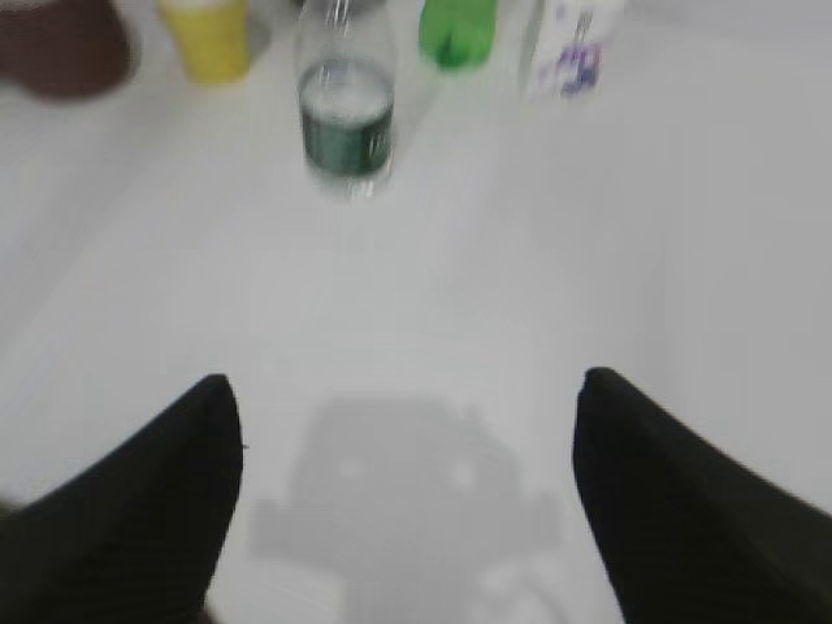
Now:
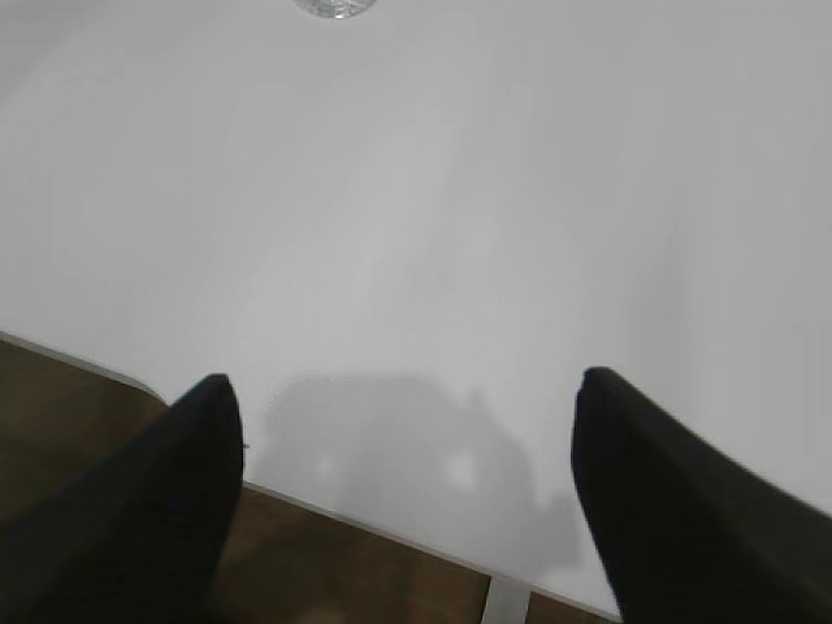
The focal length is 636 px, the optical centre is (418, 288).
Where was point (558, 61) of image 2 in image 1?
[555, 234]
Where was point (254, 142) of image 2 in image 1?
[276, 324]
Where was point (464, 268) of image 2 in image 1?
[467, 454]
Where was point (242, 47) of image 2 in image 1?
[267, 225]
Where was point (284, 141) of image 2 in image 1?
[303, 322]
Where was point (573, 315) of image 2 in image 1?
[569, 504]
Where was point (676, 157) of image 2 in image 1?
[665, 335]
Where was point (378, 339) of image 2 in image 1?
[387, 532]
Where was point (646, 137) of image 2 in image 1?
[637, 313]
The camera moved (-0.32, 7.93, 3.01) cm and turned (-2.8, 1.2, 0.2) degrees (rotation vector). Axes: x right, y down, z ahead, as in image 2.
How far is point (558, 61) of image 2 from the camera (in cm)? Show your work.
In image 1: (555, 234)
Lens distortion: small
Without the rotation = (555, 234) rotated by (2.8, -1.2, -0.2) degrees = (542, 202)
Disparity in y = 202 - 61 = 141 px
Pixels from centre = 202 - 288 = -86 px
Depth = (focal length * move down - pixels from centre * move ahead) / disparity = (636 * 7.93 - (-86) * 3.01) / 141 = (5043.48 - (-258.86)) / 141 = 5302.34 / 141 = 37.6 cm
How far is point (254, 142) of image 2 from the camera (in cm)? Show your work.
In image 1: (276, 324)
Lens distortion: small
Without the rotation = (276, 324) rotated by (2.8, -1.2, -0.2) degrees = (262, 294)
Disparity in y = 294 - 142 = 152 px
Pixels from centre = 294 - 288 = 6 px
Depth = (focal length * move down - pixels from centre * move ahead) / disparity = (636 * 7.93 - 6 * 3.01) / 152 = (5043.48 - 18.06) / 152 = 5025.42 / 152 = 33.1 cm
